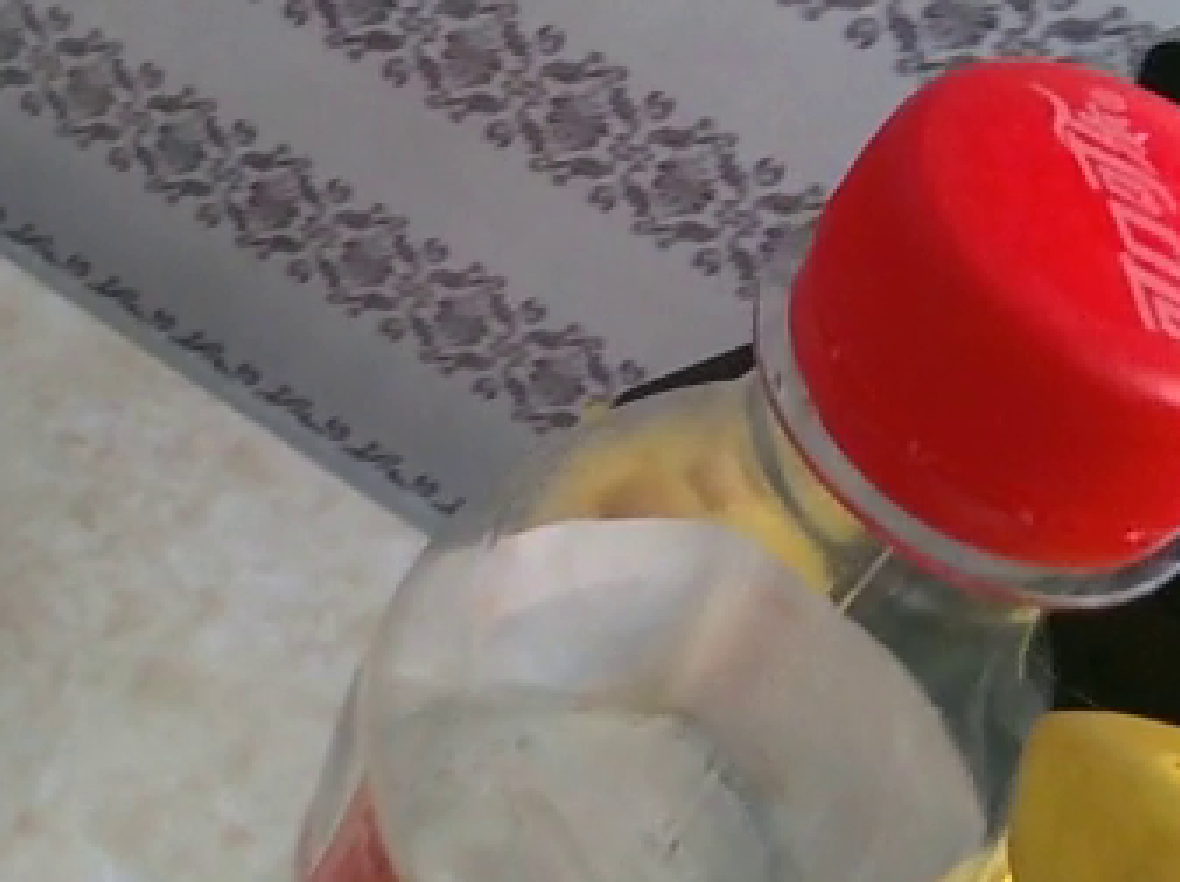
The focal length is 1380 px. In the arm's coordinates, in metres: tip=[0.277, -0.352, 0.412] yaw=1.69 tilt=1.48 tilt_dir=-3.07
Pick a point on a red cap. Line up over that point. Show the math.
Red cap: pixel (1066, 313)
Spot straight below the gripper: below the image
Offset right in the image ~ 0.014 m
Offset up in the image ~ 0.001 m
Image right, in the arm's axes = (cos(yaw), sin(yaw)) = (cos(1.69), sin(1.69)) = (-0.119, 0.993)
Image up, in the arm's axes = (-sin(yaw), cos(yaw)) = (-0.993, -0.119)
Move = offset right * image right + offset up * image up = 0.014 * (-0.119, 0.993) + 0.001 * (-0.993, -0.119) = (-0.003, 0.014) m
New position = tip + move = (0.277, -0.352) + (-0.003, 0.014) = (0.274, -0.338) m
Length of the move = sqrt((-0.003)**2 + 0.014**2) = 0.014 m
Already lined up (within 0.02 m)? 0.014 < 0.02, so yes
